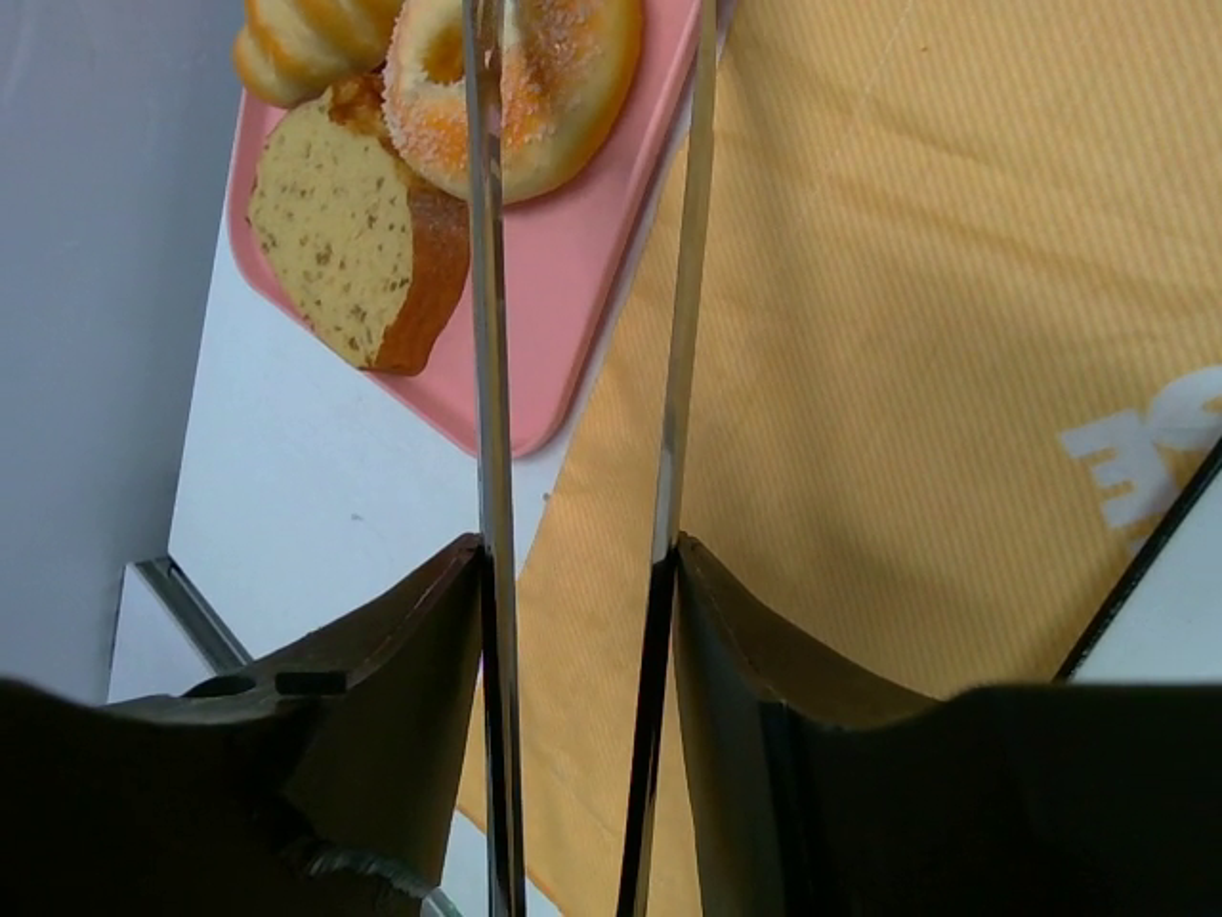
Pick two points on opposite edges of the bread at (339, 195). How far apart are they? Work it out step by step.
Real span ≈ 11.1 cm
Opposite edges: (285, 114), (434, 338)
Apparent span = sqrt((434 - 285)^2 + (338 - 114)^2) = 269 px
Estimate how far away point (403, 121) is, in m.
0.24
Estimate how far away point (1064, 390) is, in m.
0.17
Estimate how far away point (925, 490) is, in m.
0.20
